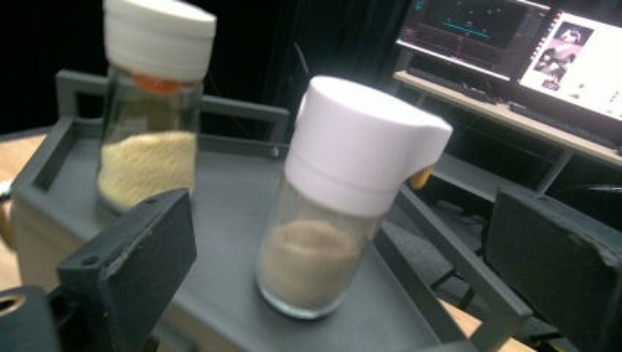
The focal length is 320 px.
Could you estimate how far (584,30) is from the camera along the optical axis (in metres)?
1.242

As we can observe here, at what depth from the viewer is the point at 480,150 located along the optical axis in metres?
2.252

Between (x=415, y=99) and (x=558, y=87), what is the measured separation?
992 mm

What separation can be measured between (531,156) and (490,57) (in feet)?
3.842

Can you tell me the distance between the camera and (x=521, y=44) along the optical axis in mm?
1295

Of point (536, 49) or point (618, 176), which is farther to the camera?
point (618, 176)

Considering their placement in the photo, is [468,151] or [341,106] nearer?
[341,106]

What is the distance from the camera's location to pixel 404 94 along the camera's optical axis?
2273 millimetres

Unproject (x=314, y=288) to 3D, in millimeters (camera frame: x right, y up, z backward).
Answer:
(3, -81, -228)

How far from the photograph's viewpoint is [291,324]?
240 mm

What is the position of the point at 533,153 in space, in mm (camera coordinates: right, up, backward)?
(1512, 152, -2149)

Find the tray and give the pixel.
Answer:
(220, 220)

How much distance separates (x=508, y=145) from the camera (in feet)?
7.165

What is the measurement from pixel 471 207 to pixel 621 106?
1197 mm

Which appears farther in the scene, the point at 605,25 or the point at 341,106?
the point at 605,25

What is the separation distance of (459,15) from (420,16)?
157 millimetres

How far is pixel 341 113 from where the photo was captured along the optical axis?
0.173m

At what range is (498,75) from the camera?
135.6 cm
